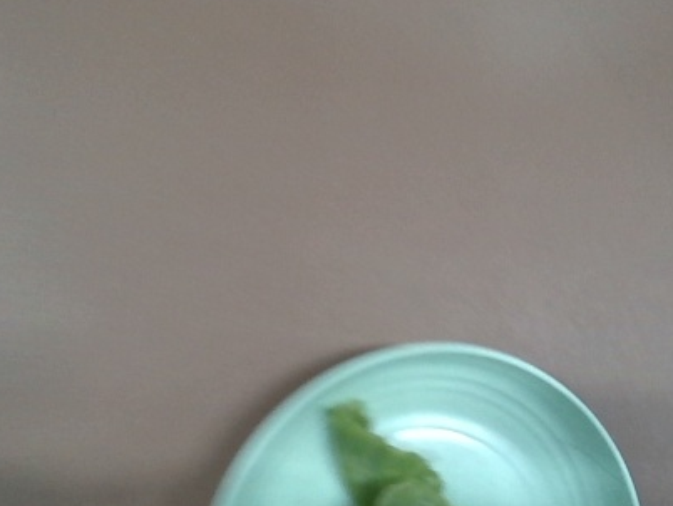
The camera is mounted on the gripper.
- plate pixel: (583, 444)
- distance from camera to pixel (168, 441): 265 millimetres
